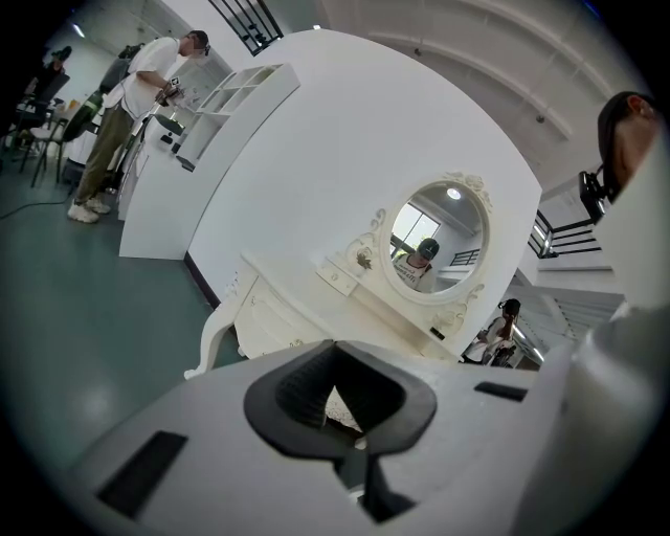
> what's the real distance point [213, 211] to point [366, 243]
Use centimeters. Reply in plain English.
The distance from point [213, 211] to point [366, 243] is 121 centimeters.
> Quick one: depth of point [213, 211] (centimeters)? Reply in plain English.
Measured from the camera, point [213, 211] is 106 centimeters away.
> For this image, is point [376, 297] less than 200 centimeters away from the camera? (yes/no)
Yes.
